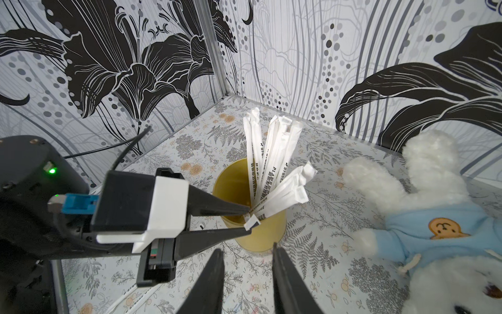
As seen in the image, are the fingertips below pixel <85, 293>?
No.
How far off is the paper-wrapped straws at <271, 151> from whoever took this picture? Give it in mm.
Its depth is about 270 mm.
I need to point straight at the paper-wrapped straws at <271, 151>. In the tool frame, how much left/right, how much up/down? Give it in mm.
Move the gripper 33 mm to the right and 26 mm down.
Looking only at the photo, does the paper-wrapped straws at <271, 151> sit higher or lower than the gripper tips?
The paper-wrapped straws at <271, 151> is higher in the photo.
